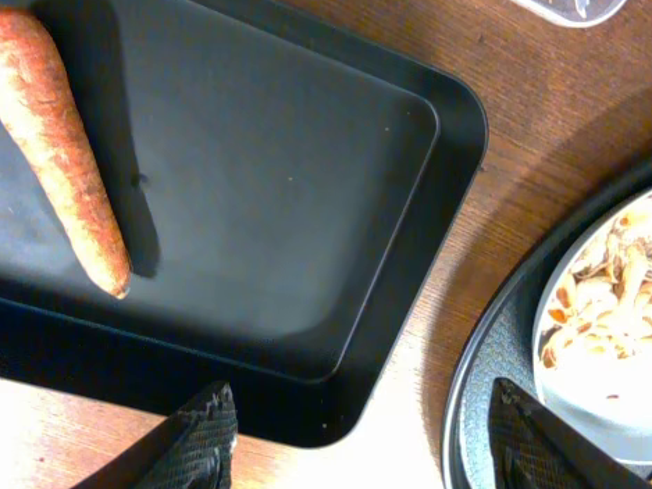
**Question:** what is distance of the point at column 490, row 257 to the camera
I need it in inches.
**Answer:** The camera is 9.3 in from the point at column 490, row 257.

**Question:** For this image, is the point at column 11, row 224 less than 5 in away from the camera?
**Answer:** no

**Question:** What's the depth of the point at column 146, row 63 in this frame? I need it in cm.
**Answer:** It's about 20.2 cm away.

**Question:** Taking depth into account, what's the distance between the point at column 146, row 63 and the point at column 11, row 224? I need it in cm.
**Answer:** approx 10.2 cm

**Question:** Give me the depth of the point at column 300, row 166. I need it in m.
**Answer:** Depth: 0.218 m.

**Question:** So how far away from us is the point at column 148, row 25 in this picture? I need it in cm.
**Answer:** Estimated at 19.7 cm.

